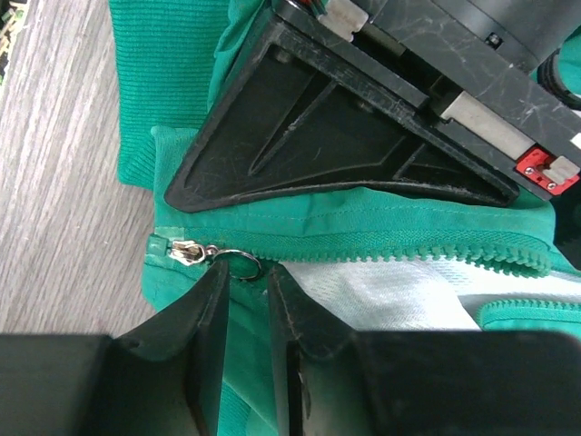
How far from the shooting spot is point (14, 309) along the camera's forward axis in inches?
6.63

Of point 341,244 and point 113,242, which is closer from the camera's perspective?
point 341,244

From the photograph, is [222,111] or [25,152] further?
[25,152]

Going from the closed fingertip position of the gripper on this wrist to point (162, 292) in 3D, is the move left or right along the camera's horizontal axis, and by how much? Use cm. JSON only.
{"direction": "left", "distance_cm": 3.5}

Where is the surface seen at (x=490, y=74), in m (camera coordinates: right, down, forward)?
(0.047, -0.034, 0.098)

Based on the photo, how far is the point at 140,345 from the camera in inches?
2.71

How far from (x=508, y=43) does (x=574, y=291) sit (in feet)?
0.50

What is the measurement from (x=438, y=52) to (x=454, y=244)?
5.8 centimetres

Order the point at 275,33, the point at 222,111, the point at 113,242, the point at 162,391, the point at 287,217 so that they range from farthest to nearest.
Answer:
the point at 113,242
the point at 287,217
the point at 222,111
the point at 275,33
the point at 162,391

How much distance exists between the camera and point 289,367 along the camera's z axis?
77mm

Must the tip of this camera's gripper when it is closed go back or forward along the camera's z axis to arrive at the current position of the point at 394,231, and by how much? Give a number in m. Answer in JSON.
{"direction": "back", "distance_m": 0.022}

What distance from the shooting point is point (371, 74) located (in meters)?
0.11

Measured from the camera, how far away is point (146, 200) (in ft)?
0.56

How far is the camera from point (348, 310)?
0.14 m

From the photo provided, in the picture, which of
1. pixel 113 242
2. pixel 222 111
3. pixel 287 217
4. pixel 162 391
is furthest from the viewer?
pixel 113 242

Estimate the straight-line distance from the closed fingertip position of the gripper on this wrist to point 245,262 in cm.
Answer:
0.4

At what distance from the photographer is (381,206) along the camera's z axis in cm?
13.0

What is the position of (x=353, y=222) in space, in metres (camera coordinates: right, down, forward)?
(0.020, 0.002, 0.131)

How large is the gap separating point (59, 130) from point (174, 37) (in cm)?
5.9

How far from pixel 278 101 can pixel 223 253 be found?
2.35 inches

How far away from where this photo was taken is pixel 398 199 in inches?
5.13

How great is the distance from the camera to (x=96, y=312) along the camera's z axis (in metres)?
0.18

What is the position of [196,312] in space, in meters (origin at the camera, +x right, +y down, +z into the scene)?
(-0.023, 0.023, 0.092)

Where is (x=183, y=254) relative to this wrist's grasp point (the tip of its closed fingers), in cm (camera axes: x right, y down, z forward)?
(-2.4, -0.6, -0.1)

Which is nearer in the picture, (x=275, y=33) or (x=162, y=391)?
(x=162, y=391)

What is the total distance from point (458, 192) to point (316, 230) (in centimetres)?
4.8
